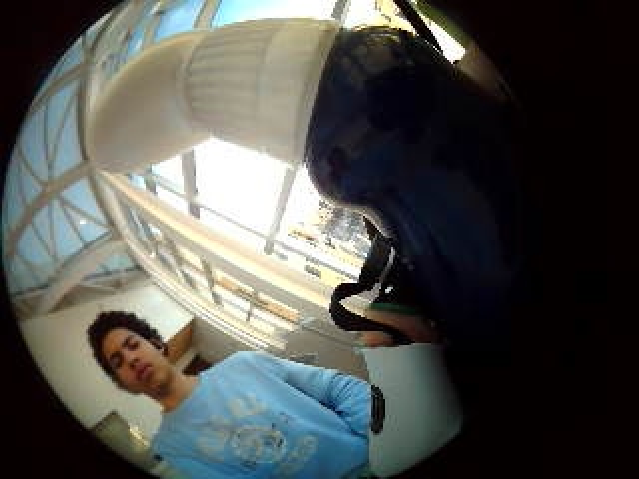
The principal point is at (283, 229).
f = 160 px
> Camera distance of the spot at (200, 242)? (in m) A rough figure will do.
Its depth is about 1.31m.
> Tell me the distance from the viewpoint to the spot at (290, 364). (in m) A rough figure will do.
0.36m or so.
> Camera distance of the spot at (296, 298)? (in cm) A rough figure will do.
Estimated at 119cm.
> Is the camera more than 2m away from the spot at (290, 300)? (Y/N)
N
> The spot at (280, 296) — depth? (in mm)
Roughly 1241mm.
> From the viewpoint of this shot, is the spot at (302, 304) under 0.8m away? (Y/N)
N
